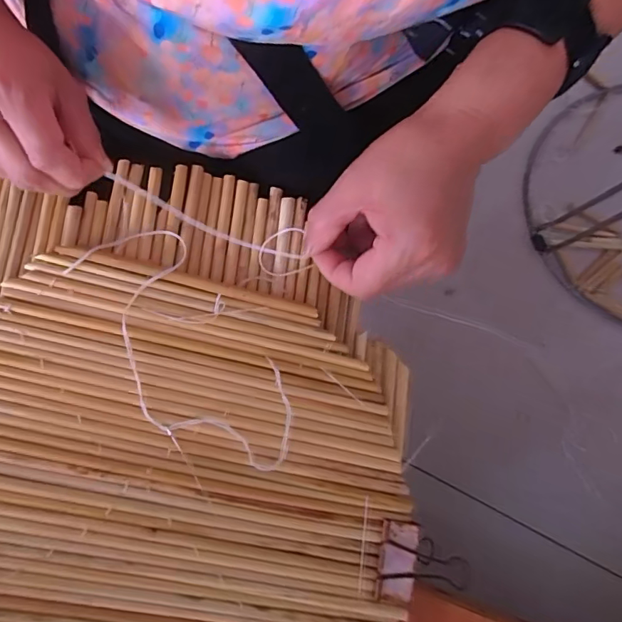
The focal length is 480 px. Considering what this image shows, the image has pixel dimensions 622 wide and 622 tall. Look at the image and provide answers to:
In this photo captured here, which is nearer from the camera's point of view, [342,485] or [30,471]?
[30,471]

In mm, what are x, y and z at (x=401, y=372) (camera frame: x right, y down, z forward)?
(62, 44, 367)

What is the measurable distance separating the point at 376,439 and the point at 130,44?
0.300 meters

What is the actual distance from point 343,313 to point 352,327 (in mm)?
12

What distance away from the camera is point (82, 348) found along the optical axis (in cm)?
29.7

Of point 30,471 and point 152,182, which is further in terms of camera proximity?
point 152,182

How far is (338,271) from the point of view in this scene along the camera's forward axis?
283mm

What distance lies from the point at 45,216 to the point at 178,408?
162 mm

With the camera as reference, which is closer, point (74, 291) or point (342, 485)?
point (74, 291)

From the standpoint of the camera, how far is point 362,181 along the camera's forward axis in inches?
10.57

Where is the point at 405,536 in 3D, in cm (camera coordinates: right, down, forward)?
(6.0, 15.1, 34.7)

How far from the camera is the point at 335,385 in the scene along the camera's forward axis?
1.117 feet

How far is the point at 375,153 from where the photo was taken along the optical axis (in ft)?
0.887

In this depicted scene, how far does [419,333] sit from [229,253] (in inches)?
24.69

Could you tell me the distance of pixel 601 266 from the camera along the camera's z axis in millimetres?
679

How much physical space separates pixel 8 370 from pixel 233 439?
0.501 feet

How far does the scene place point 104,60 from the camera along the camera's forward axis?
281 millimetres

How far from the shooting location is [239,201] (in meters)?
0.343

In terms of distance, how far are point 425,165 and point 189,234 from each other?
6.50 inches

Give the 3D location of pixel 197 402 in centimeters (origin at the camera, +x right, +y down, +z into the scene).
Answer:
(-7.6, 5.9, 31.1)

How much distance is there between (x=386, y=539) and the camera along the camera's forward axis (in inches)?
13.38
